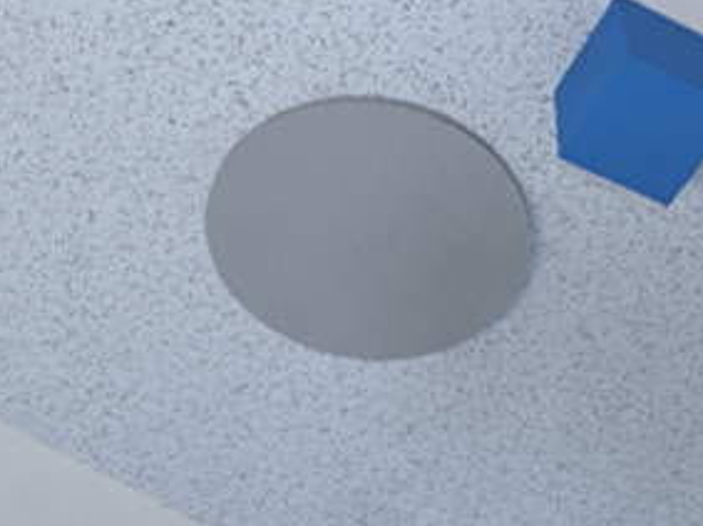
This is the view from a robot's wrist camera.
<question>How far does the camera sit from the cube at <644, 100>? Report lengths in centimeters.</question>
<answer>About 26.9 centimetres</answer>
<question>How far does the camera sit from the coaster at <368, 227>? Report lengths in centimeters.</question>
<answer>About 34.0 centimetres</answer>
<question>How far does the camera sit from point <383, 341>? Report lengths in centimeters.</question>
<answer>About 37.0 centimetres</answer>
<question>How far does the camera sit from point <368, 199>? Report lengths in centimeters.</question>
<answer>About 33.3 centimetres</answer>
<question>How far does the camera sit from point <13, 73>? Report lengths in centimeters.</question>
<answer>About 32.4 centimetres</answer>
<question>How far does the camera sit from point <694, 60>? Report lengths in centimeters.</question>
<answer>About 27.7 centimetres</answer>
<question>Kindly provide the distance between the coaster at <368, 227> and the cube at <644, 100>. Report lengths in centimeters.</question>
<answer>About 10.1 centimetres</answer>
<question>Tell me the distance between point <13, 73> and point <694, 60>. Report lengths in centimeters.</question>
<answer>About 18.6 centimetres</answer>
